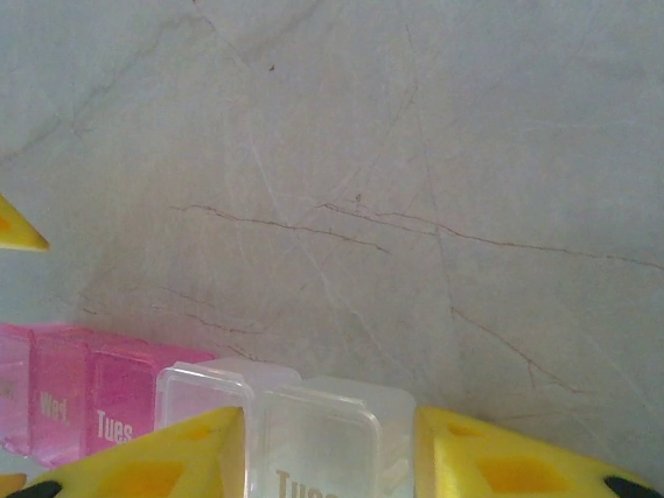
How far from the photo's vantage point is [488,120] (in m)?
0.095

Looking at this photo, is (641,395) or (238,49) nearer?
(641,395)

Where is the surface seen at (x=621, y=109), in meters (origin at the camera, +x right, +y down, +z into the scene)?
(0.052, -0.025, 0.084)

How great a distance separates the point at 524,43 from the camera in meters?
0.093

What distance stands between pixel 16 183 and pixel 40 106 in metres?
0.035

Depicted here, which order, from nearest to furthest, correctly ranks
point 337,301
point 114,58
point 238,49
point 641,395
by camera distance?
point 641,395, point 337,301, point 238,49, point 114,58

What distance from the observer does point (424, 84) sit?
103 mm

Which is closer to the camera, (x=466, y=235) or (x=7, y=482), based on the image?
(x=466, y=235)

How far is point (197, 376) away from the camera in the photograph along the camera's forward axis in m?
0.100

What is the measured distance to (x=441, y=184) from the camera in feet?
0.327

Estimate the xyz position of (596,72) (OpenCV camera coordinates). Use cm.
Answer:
(4.9, -3.3, 8.6)

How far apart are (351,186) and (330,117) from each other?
1.9 cm

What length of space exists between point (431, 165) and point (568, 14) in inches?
1.47

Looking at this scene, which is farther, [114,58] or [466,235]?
[114,58]

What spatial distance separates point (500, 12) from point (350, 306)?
70 millimetres

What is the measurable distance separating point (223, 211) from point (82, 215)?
0.071m

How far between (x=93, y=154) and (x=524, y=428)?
16.1 cm

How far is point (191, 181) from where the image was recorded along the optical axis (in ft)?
0.453

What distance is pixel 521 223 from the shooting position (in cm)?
9.1

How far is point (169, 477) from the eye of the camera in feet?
0.222

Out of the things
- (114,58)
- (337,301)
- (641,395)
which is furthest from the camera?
(114,58)

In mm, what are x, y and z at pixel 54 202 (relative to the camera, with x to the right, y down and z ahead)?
(-109, -18, 176)

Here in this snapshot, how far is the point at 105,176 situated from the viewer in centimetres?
16.0
